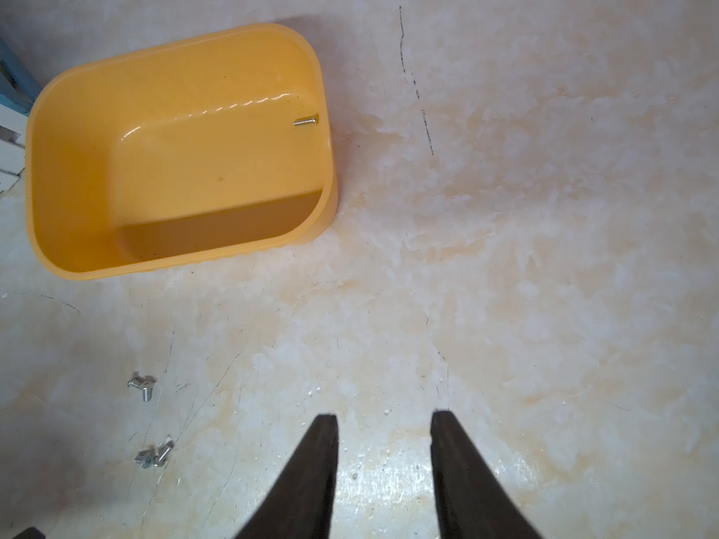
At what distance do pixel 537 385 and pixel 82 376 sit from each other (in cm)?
41.8

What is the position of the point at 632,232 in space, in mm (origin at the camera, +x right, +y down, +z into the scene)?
(234, -29, 244)

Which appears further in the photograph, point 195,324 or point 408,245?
point 195,324

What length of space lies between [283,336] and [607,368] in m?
0.28

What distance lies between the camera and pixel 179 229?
0.995 feet

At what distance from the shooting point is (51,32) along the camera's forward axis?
1.157 feet

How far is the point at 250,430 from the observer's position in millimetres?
279

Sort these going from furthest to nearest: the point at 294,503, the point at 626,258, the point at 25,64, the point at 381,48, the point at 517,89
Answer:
the point at 25,64 → the point at 381,48 → the point at 517,89 → the point at 626,258 → the point at 294,503

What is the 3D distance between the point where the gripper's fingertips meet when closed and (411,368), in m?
0.17

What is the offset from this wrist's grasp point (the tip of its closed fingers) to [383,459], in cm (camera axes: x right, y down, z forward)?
(1.4, 10.2, 16.4)

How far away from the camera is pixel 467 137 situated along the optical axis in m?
0.27

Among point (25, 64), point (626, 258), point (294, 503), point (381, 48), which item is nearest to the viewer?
point (294, 503)

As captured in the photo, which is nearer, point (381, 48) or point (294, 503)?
point (294, 503)

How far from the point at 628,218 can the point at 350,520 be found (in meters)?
0.34

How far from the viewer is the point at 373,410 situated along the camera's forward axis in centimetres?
26.4

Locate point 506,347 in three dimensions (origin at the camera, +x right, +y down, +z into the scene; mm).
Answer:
(126, 62, 252)

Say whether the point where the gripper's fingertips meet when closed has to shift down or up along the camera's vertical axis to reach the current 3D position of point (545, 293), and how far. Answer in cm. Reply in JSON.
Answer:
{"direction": "up", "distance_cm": 3.1}

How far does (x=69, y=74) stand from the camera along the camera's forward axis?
0.850 ft

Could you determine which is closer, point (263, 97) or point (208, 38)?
point (208, 38)

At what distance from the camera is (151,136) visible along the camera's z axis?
0.32 metres

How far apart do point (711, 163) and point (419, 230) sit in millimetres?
255

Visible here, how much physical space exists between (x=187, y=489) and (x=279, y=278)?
193mm

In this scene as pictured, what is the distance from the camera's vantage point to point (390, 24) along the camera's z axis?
0.965ft

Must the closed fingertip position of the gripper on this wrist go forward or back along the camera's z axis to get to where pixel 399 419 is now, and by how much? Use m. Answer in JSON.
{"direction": "forward", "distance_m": 0.164}

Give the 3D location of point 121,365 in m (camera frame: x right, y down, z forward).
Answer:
(-0.225, 0.085, 0.304)

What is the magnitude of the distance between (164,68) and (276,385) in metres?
0.27

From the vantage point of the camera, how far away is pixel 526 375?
0.811ft
